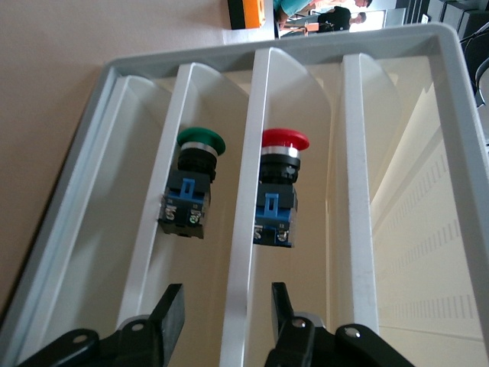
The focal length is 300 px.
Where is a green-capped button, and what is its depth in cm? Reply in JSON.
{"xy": [202, 135], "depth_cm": 22.2}
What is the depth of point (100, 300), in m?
0.23
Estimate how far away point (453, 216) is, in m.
0.19
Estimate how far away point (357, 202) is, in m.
0.18
